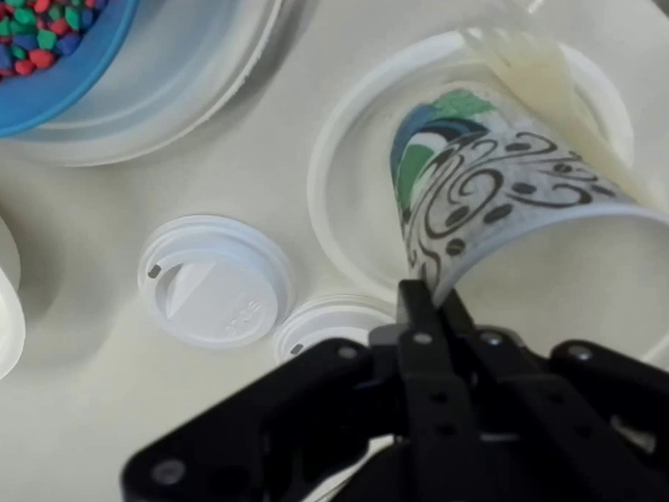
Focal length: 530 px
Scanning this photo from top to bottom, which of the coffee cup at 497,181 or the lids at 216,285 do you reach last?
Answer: the lids
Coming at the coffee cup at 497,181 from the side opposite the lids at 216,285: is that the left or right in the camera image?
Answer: right
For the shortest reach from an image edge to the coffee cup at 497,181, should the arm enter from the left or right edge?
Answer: right
